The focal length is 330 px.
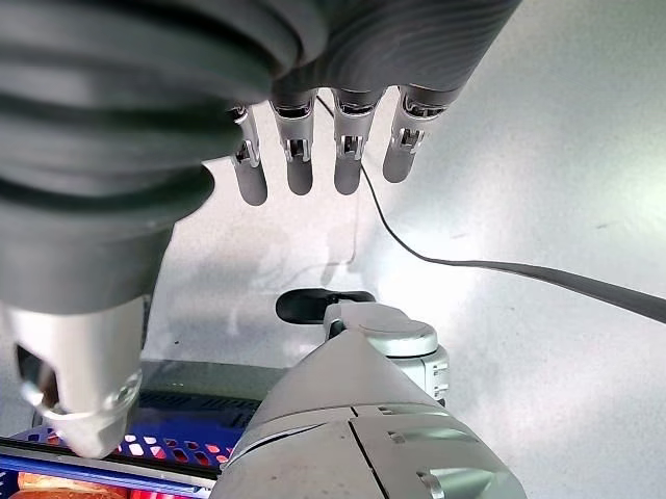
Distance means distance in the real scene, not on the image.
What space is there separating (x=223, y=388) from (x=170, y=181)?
670 millimetres

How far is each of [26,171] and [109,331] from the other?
0.114 ft

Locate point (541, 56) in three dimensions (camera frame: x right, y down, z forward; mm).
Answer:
(404, -373, 591)

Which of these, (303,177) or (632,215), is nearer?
(303,177)

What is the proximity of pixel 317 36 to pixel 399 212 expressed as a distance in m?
0.576

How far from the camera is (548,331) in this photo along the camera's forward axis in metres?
0.606

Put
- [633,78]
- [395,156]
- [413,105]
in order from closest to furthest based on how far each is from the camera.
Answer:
[413,105] → [395,156] → [633,78]

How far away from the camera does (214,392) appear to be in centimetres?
65.2

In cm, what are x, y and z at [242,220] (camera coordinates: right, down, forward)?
(-13.8, -8.1, 61.4)

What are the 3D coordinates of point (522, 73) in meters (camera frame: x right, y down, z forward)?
(0.370, -0.343, 0.593)

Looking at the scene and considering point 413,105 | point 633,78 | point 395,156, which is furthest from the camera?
point 633,78

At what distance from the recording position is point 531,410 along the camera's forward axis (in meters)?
0.622

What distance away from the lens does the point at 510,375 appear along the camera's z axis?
61.9 cm

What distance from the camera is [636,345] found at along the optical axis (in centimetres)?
59.5

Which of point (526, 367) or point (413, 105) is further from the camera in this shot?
point (526, 367)

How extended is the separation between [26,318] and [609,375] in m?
0.825

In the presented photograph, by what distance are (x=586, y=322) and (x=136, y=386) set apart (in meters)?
0.746

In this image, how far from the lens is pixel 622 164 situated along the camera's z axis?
59.7 centimetres

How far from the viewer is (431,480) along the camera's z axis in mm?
100

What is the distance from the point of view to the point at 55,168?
45 millimetres

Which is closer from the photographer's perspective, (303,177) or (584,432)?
(303,177)

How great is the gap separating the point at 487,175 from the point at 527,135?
0.098 m

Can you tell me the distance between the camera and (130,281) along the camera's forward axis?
0.063 metres
